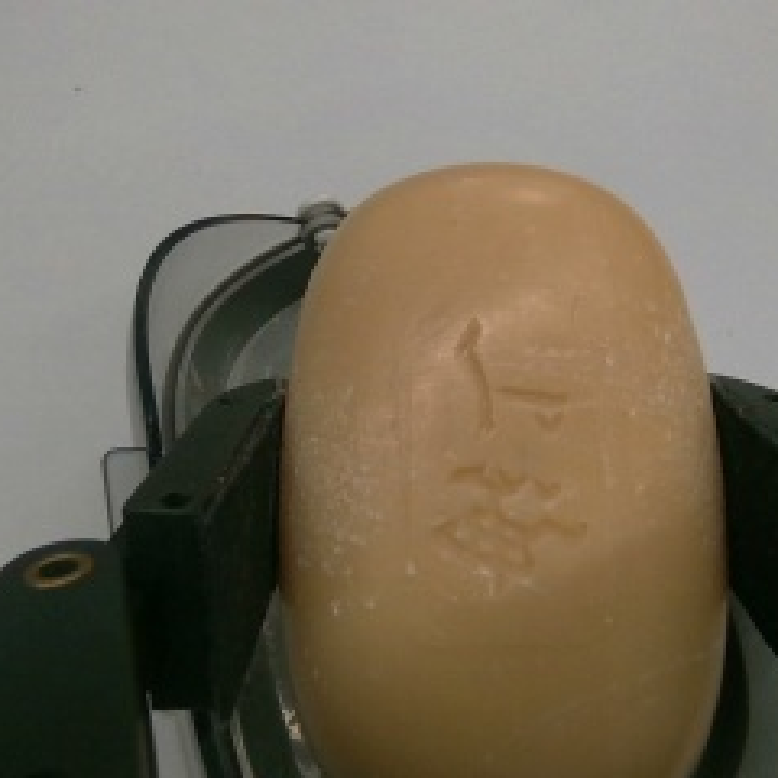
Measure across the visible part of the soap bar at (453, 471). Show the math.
True size ≈ 5.1 cm
Opposite edges: (283, 471), (718, 471)
Size in pixels = 718 − 283 = 435 px
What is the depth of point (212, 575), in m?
0.068
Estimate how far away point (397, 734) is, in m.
0.071
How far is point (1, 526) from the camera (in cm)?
15.7
